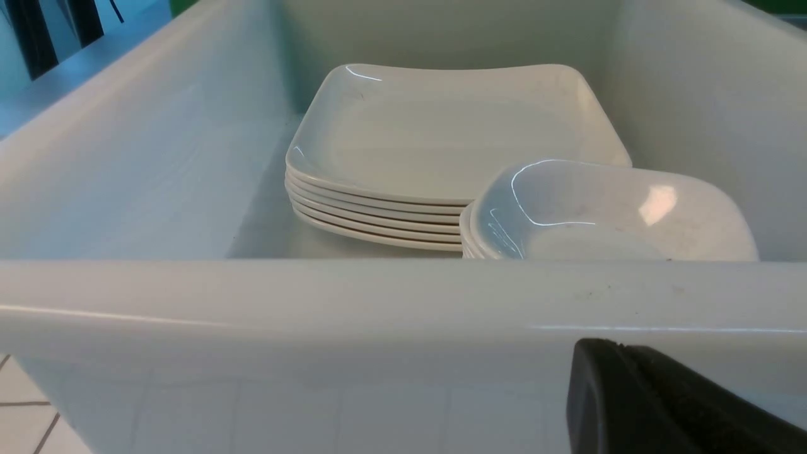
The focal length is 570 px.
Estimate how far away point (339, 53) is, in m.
0.556
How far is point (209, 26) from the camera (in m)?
0.397
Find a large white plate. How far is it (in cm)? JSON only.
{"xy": [410, 136], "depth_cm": 46.7}
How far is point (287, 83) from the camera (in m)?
0.554
